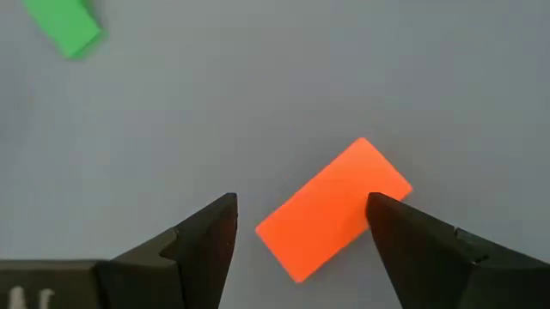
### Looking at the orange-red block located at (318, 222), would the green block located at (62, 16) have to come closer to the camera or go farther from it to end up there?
closer

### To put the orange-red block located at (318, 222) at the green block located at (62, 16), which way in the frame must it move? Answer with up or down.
up

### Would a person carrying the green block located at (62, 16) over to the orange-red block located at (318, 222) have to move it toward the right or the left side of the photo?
right

